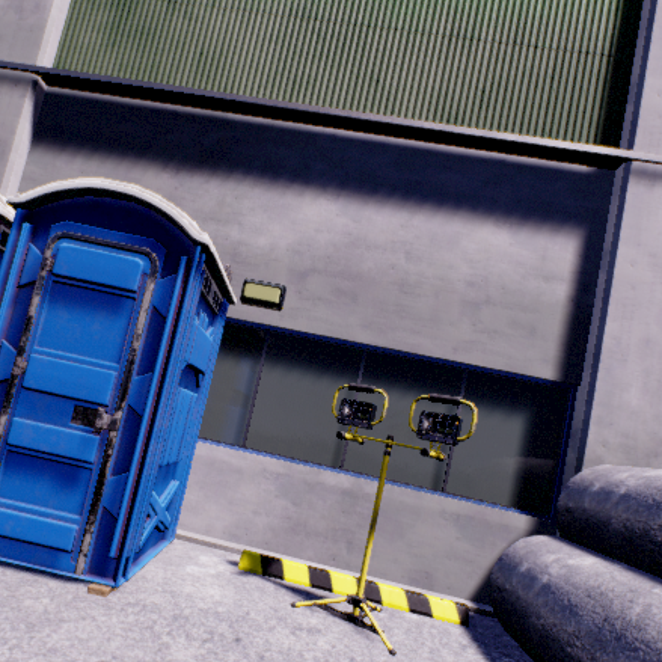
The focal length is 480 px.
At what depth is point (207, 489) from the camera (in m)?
5.18

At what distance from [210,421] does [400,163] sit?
3.78 metres

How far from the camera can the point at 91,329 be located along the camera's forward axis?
11.5 ft

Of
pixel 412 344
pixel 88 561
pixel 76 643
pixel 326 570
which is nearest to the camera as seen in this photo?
pixel 76 643

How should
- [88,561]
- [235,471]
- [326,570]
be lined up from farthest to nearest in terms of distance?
[235,471]
[326,570]
[88,561]

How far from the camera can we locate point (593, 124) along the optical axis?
6.21 metres

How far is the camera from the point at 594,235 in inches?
232

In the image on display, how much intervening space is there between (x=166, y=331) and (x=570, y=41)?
19.7 ft

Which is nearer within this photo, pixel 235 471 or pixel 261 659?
pixel 261 659

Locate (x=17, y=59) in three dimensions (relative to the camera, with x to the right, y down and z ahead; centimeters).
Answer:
(-397, -337, 618)

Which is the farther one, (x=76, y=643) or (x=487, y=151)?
(x=487, y=151)

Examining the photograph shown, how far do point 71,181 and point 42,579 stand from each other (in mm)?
2938

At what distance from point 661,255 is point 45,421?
6185mm

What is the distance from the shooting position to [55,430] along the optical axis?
326cm

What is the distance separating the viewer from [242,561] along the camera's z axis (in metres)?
4.36

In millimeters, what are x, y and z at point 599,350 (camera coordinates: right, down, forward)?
(2796, 253, 5387)

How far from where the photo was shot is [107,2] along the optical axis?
6.61 metres

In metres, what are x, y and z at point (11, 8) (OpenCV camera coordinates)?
(-4.10, -4.07, 6.34)

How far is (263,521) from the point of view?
5.11 meters

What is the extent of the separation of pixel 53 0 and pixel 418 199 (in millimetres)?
5261

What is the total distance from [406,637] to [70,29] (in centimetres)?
803

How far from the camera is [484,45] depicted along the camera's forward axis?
21.1 ft

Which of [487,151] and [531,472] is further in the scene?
[487,151]
